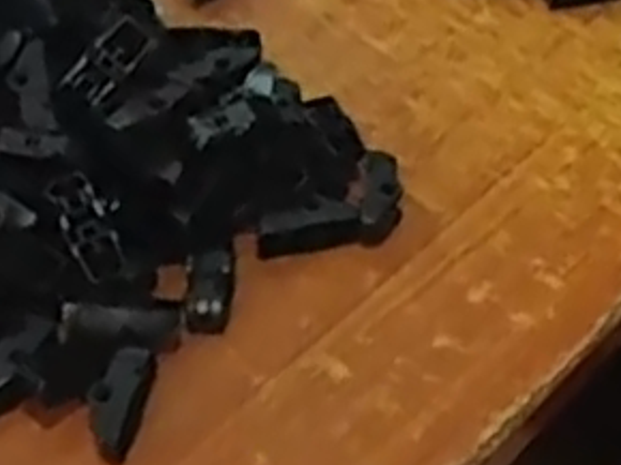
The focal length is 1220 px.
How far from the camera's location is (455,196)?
1.843 ft

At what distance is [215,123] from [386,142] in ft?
0.28

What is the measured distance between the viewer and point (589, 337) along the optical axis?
513mm

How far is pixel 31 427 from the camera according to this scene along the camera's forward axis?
48.3 cm

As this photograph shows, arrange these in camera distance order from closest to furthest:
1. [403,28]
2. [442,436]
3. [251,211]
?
[442,436] → [251,211] → [403,28]

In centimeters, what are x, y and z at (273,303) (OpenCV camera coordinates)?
(-1.6, 3.1, 52.8)

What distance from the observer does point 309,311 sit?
523 millimetres

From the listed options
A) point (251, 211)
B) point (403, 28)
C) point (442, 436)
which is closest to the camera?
point (442, 436)

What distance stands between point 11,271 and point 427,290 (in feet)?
0.57

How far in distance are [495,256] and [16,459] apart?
22.1 cm

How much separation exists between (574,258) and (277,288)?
0.13m

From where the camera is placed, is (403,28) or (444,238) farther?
(403,28)

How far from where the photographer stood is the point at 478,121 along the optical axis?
59.5 cm

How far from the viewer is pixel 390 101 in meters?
0.60

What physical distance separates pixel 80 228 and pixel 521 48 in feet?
0.86

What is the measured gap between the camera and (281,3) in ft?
2.17

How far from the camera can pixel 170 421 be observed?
19.09 inches

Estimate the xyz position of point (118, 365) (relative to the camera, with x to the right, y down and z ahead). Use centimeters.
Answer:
(-7.5, 5.2, 48.3)

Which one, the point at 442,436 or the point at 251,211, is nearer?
the point at 442,436

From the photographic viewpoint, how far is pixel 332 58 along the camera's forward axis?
2.068 feet

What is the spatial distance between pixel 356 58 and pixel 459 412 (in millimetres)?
220

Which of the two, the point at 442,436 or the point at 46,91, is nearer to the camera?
the point at 442,436

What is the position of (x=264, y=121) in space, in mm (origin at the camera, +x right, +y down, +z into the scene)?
(-21, -51, 568)
